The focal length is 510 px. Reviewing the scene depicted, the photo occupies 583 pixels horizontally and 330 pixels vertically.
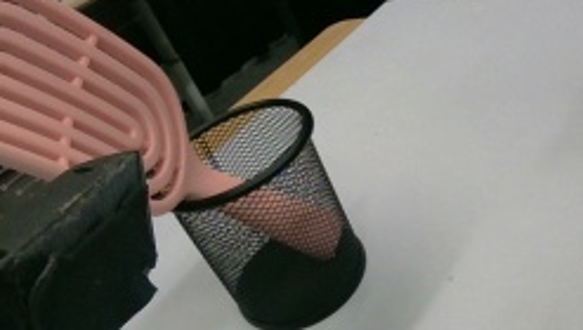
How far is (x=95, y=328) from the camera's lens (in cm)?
7.9

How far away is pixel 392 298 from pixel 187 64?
228.9cm

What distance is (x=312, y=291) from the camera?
0.270 m

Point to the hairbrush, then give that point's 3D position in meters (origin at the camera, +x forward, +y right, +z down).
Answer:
[17,81], at (0.189, -0.095, -0.029)

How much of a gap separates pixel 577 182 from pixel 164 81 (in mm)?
231

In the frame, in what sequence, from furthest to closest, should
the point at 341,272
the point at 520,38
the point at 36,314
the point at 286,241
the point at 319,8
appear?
the point at 319,8, the point at 520,38, the point at 341,272, the point at 286,241, the point at 36,314

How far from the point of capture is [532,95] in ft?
1.213

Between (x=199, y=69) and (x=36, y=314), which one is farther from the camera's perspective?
(x=199, y=69)

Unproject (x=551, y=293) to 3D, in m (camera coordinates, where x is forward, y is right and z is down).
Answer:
(0.232, 0.125, 0.062)

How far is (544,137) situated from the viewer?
0.326m

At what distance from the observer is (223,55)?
100.60 inches

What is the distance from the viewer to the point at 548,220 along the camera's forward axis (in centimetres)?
26.8

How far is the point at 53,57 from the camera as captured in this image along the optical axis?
20.1cm

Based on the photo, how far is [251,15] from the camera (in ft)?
8.595

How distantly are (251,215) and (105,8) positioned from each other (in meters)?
1.090

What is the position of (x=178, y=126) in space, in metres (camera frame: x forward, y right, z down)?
(0.242, -0.051, -0.017)

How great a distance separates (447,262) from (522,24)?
29.6 centimetres

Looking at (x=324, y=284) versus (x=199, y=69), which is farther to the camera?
(x=199, y=69)
